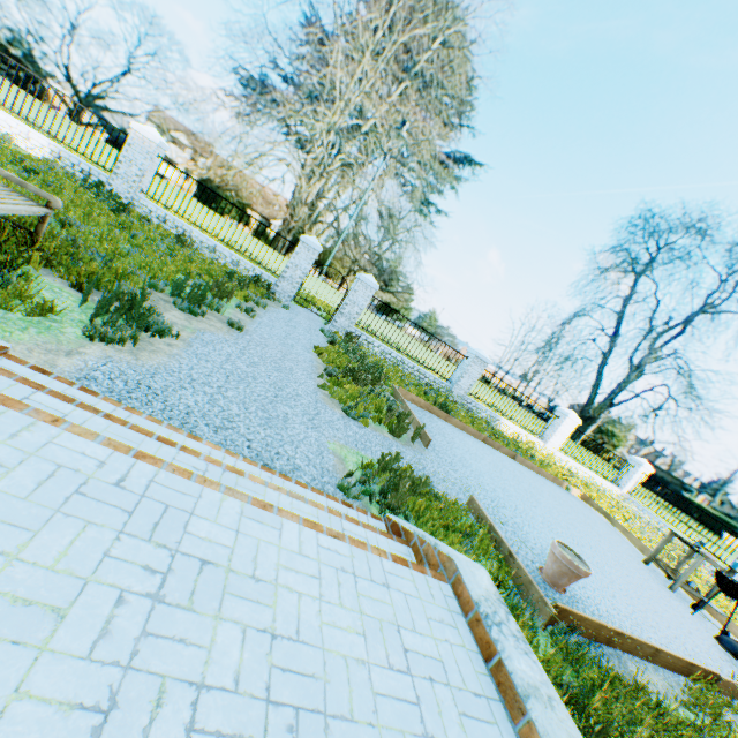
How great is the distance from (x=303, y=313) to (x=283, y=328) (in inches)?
181

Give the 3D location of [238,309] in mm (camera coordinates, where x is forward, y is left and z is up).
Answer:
(8453, 2998, 1360)

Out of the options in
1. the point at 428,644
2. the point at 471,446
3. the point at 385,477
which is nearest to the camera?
the point at 428,644

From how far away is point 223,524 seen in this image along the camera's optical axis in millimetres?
1779

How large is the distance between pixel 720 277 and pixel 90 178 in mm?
74173

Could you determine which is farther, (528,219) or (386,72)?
(528,219)

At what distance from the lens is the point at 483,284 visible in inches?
2657

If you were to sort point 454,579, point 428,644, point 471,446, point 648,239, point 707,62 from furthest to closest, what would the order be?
point 648,239 > point 707,62 > point 471,446 > point 454,579 > point 428,644

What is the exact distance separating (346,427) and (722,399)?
242 ft

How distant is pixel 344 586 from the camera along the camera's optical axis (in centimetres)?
188

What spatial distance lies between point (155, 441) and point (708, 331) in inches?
2978

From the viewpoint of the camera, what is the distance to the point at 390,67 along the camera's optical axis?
5384cm

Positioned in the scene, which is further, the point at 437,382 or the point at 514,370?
the point at 514,370

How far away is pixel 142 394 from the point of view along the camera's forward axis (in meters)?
3.41

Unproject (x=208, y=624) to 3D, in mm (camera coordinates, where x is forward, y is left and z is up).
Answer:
(1328, 579, -919)

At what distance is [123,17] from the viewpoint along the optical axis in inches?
1752

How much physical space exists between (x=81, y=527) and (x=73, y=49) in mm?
66943

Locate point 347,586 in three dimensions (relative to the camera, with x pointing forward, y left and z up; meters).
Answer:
(1.89, 0.11, -1.11)

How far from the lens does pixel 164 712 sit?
1.05 metres

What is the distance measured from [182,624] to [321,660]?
1.82 ft

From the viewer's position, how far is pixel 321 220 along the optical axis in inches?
2511

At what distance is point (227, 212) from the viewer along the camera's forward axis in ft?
197
